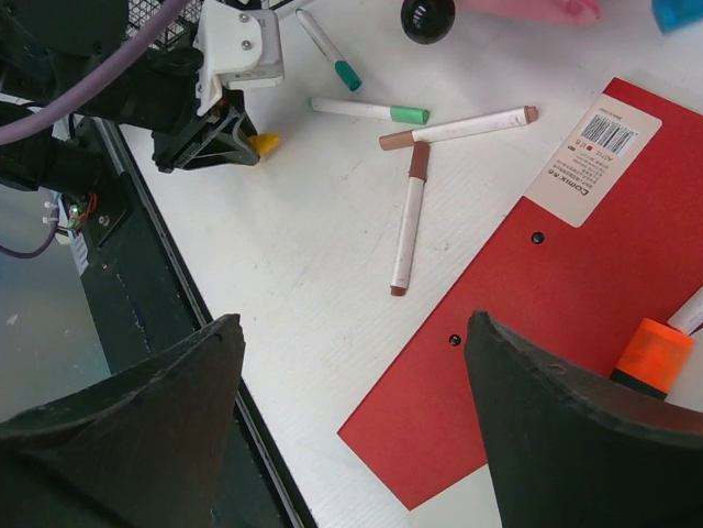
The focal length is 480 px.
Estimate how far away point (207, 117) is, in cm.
32.7
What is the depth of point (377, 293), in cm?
37.6
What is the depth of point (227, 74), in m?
0.301
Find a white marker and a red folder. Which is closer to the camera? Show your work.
White marker: pixel (520, 116), depth ≈ 33.5 cm
Red folder: pixel (614, 270), depth ≈ 28.1 cm
Depths: 28.1 < 33.5
Answer: red folder
